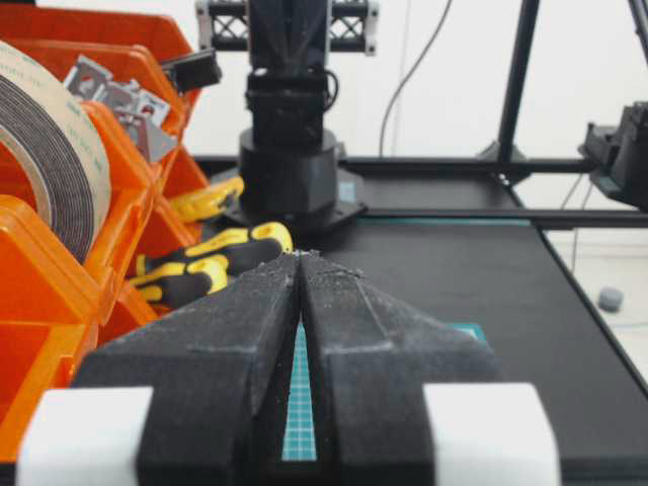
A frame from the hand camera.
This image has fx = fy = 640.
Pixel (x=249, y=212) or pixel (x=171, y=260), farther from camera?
pixel (x=249, y=212)

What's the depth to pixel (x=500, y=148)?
1.126 metres

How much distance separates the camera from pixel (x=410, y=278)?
0.751 metres

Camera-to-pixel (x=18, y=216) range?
0.204 metres

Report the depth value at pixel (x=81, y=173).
0.244 metres

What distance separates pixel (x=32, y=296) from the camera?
0.214 metres

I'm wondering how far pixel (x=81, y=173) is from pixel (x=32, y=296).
0.053 metres

